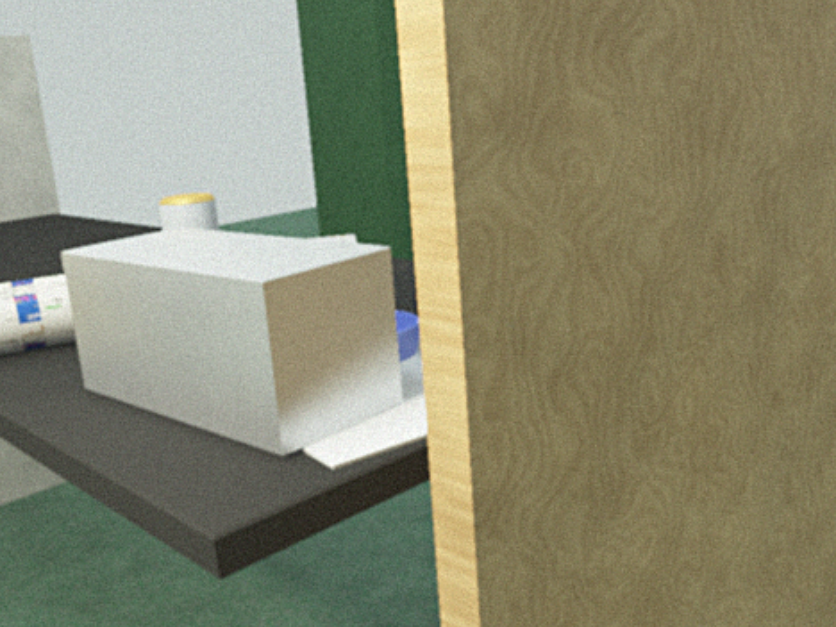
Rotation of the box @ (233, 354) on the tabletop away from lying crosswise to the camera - 42 degrees
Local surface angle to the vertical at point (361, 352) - 0 degrees
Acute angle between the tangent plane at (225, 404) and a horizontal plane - 90 degrees
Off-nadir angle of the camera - 75 degrees
